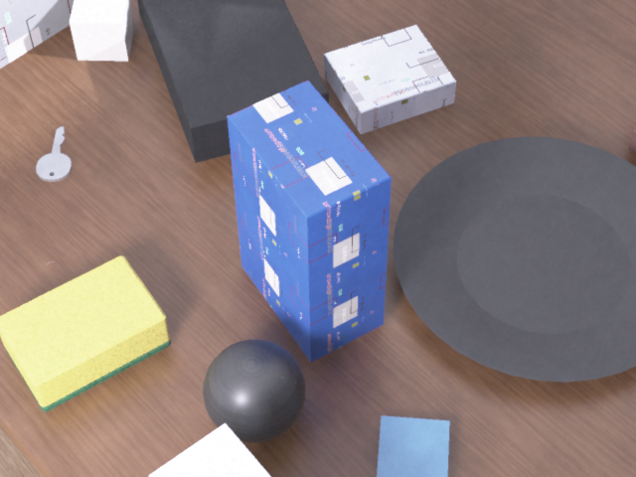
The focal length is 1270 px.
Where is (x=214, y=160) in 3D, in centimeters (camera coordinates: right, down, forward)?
(-8.1, -6.1, 99.0)

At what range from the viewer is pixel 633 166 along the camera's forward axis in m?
0.96

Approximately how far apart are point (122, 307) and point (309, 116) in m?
0.19

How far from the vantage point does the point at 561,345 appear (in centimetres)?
87.3

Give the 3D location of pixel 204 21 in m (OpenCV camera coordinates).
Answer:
(-0.092, -0.175, 1.025)

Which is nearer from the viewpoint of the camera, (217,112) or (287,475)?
(287,475)

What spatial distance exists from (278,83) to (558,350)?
0.30 metres

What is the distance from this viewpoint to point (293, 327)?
0.88 meters

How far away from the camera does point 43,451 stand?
83.7cm

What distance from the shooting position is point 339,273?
0.81 meters

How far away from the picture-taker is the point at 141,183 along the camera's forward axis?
0.98 metres

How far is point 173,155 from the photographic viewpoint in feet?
3.26

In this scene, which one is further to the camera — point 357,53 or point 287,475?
point 357,53

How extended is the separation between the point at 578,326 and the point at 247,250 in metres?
0.24

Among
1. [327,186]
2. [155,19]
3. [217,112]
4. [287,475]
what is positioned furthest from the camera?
[155,19]

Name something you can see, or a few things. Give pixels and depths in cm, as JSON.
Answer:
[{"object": "cube", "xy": [102, 29], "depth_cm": 102.9}, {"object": "box", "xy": [389, 79], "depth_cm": 100.5}, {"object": "sponge", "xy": [83, 332], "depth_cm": 85.0}]

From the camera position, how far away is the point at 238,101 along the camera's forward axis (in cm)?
97.1

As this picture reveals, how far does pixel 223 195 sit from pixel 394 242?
0.14m
